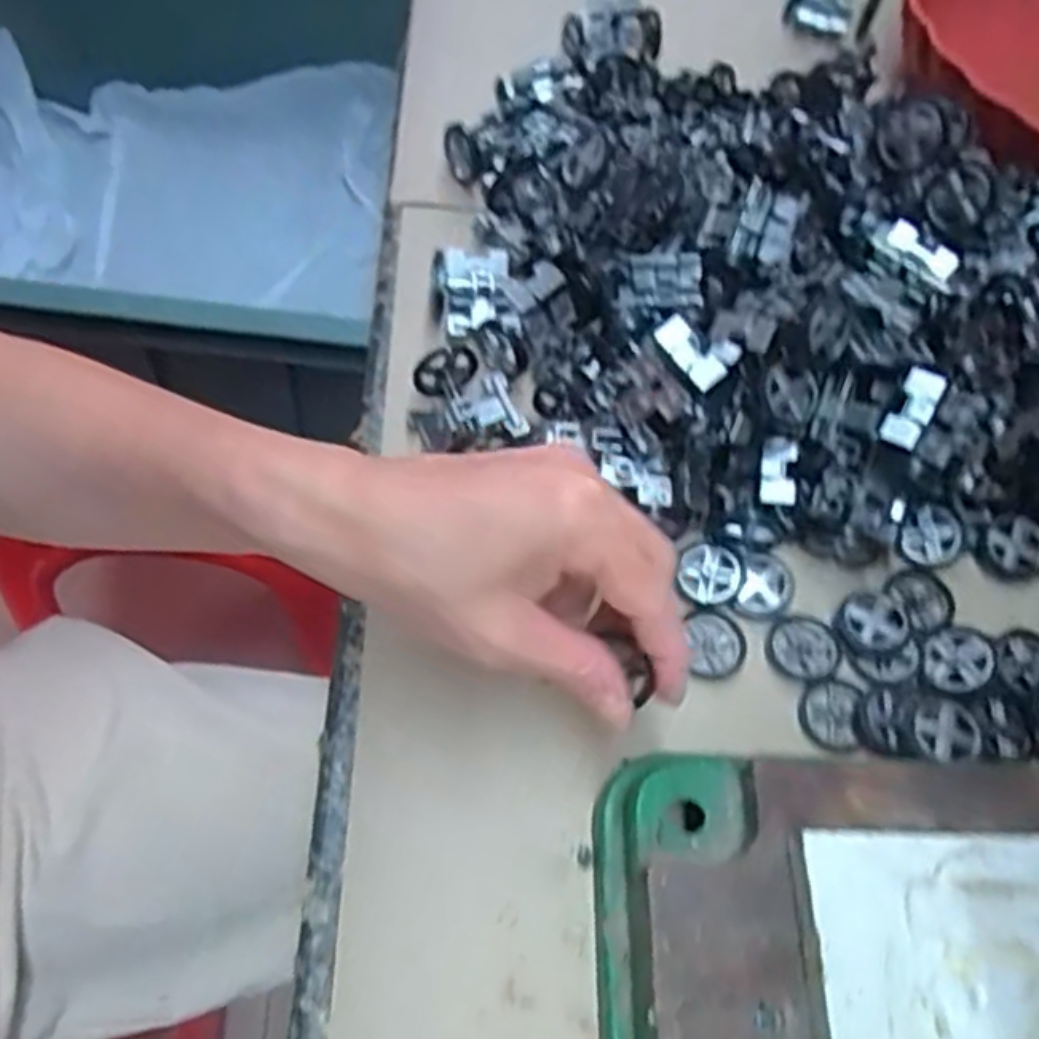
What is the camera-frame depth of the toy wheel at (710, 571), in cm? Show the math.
Opposite edges: (675, 575), (745, 575)
Actual size across the line of sight ≈ 2.7 cm
Size in pixels = 745 - 675 = 70 px
Focal length ≈ 930 px
Distance = focal length * actual size / size in pixels = 930 * 2.7 / 70 = 35.9 cm
